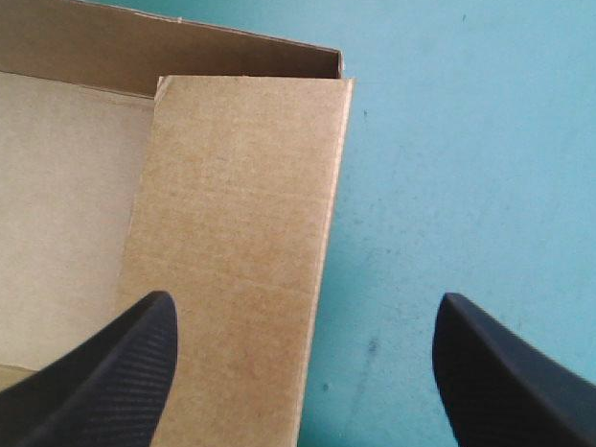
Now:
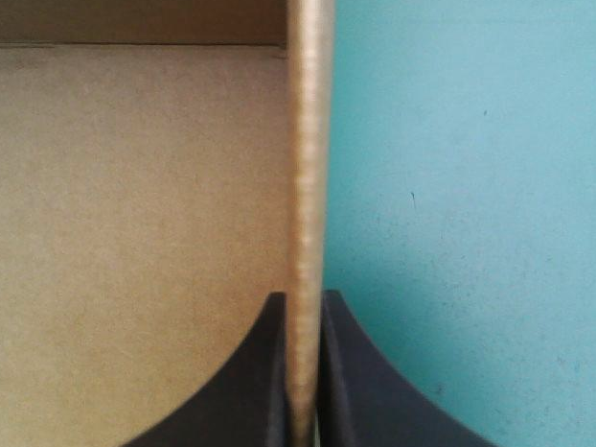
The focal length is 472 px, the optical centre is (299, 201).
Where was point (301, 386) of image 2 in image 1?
moved
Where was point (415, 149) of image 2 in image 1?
[374, 53]
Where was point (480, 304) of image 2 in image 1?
[428, 253]
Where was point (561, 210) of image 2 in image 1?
[529, 152]
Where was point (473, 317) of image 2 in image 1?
[419, 267]
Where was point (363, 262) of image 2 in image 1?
hidden
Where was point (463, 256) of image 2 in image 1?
[416, 196]
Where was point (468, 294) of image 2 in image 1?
[416, 242]
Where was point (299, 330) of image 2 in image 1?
moved
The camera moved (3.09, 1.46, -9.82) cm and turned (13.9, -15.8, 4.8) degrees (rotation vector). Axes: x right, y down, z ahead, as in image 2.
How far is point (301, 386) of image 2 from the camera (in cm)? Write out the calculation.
Match in image 1: it moved, so can't triangulate
Estimated depth ~ 8.3 cm
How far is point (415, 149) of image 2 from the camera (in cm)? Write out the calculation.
Match in image 1: (374, 53)
Lens distortion: small
Without the rotation = (374, 53) rotated by (-13.9, 15.8, -4.8) degrees = (502, 154)
Disparity in x = 502 - 415 = 87 px
Pixels from centre = 502 - 299 = 203 px
Depth = (focal length * move right - pixels from centre * move ahead) / disparity = (472 * 3.09 - 203 * (-9.82)) / 87 = (1458.48 - (-1993.46)) / 87 = 3451.94 / 87 = 39.7 cm
